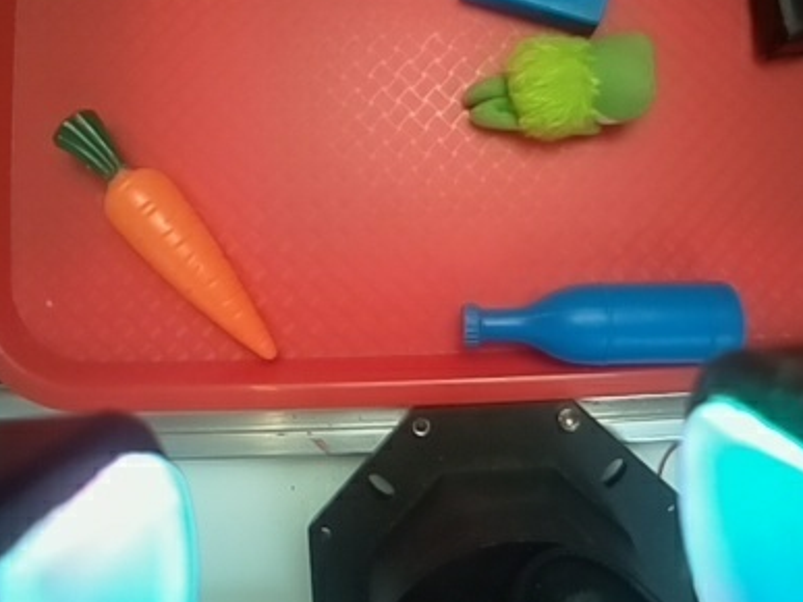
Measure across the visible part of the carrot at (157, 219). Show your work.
True span ≈ 13.9 cm
Endpoints: (65, 120), (274, 345)
Apparent span = √((274 - 65)² + (345 - 120)²) = 307 px
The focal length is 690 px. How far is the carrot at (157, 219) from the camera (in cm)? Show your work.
Distance = focal length × true span / apparent span = 690 × 13.9 / 307 = 31.2 cm
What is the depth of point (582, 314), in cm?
28.5
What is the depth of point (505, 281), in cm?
31.2
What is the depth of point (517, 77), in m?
0.294
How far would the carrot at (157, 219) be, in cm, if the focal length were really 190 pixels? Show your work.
Distance = focal length × true span / apparent span = 190 × 13.9 / 307 = 8.6 cm
